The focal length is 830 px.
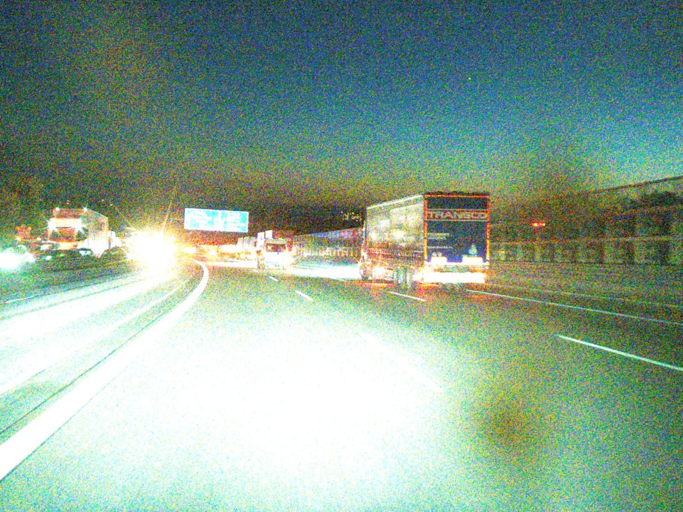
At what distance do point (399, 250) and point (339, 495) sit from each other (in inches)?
1240

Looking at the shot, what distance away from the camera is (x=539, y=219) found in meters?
41.3

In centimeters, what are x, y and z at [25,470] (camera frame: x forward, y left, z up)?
(578, 225, -146)

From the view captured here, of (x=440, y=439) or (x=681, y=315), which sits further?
(x=681, y=315)

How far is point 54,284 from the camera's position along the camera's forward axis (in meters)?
12.9

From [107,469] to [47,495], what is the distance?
24.2 inches

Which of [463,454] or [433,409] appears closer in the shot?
[463,454]

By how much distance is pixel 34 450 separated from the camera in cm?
630

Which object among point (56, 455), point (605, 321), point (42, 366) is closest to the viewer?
point (56, 455)

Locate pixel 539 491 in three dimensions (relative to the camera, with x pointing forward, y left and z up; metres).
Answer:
(5.46, -1.28, -1.46)

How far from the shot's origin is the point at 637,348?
13899mm

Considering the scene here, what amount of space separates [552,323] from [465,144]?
13.7m

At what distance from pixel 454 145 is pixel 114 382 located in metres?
23.2

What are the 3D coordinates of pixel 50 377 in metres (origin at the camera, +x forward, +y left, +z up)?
(9.79, 3.51, -1.40)

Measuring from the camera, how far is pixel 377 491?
538 cm

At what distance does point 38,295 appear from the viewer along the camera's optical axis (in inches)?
459

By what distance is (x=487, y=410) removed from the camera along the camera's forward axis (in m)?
8.23

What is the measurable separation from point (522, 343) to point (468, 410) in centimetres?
677

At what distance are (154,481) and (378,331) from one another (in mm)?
11075

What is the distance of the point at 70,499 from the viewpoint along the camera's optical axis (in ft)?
16.7

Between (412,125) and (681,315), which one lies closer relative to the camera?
(681,315)

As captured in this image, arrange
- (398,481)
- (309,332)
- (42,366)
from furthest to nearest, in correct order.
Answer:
(309,332), (42,366), (398,481)

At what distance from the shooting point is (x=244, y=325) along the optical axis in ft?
56.8
